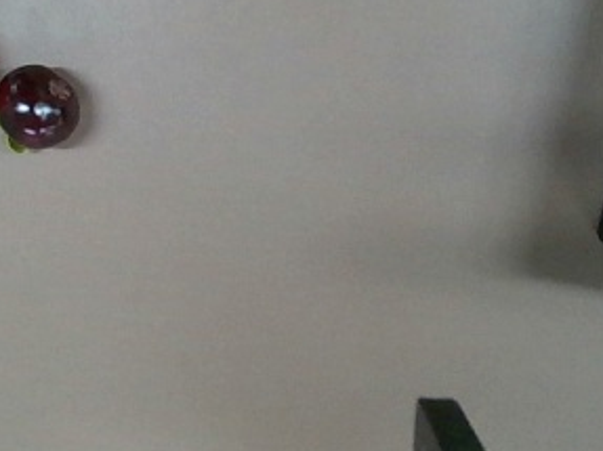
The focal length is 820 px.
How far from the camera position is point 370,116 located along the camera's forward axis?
610 millimetres

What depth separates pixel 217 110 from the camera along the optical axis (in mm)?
603

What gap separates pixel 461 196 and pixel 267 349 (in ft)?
0.620

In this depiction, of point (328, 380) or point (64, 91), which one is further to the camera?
point (328, 380)

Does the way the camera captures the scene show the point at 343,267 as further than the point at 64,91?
Yes

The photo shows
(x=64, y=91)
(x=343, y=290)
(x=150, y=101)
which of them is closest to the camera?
(x=64, y=91)

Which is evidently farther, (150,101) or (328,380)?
(328,380)

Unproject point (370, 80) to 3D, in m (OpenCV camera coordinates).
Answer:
(0.051, -0.108, 0.604)

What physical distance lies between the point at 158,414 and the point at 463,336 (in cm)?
24.5

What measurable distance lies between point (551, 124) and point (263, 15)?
0.229 meters

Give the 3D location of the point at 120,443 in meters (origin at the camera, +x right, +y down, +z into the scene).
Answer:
(-0.144, 0.172, 0.659)

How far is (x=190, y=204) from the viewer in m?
0.618

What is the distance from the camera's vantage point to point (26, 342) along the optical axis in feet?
2.088

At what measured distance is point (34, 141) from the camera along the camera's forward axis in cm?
55.8

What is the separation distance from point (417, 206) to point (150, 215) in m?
0.202

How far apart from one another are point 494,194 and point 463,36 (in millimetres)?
121

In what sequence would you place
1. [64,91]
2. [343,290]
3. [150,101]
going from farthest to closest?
[343,290] > [150,101] > [64,91]

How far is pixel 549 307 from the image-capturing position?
0.651 meters

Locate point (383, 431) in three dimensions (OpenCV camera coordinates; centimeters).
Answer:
(6.2, 15.9, 66.6)

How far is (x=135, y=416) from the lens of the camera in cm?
65.4

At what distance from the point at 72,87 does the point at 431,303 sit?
1.045 feet

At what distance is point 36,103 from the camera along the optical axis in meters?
0.546

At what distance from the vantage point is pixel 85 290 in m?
0.629
